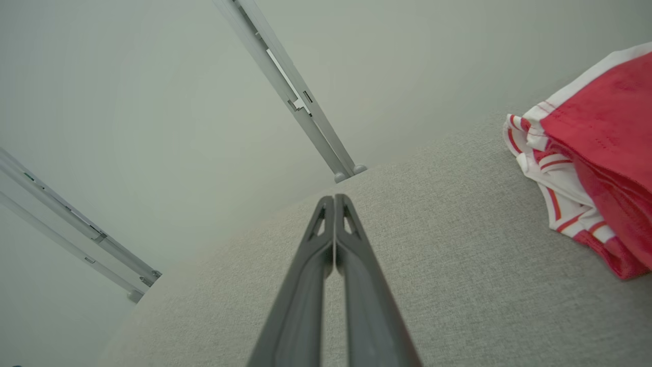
How much further away from here is pixel [82, 139] than the garment at [601, 168]? No need to be exact. Write numbers in words.
six hundred eighty-two millimetres

How do pixel [205, 130] and pixel [414, 255] compare, which is closer to the camera?
pixel [414, 255]

How distant is the garment at [601, 168] from pixel [57, 249]? No need to be exact. Write numbers in words.
one thousand four hundred seventy-four millimetres

Which lies at the greater depth: pixel [77, 338] or pixel [259, 60]?
pixel [77, 338]

In this picture, how far from the camera is pixel [139, 254]? No need to be exact. Write numbers in words.
one thousand one hundred one millimetres

Distance of pixel [82, 139] relative to pixel [205, 130]? No need to be exact. Write numbers in words.
four hundred sixty-three millimetres

From this vantage point, how far off is pixel [57, 249]? No need to be exact. Write numbers in words.
nine hundred twenty-nine millimetres

What's the spatial distance between pixel [414, 255] and pixel [259, 60]? No need to be exact. Write numbers in words.
six hundred seventeen millimetres

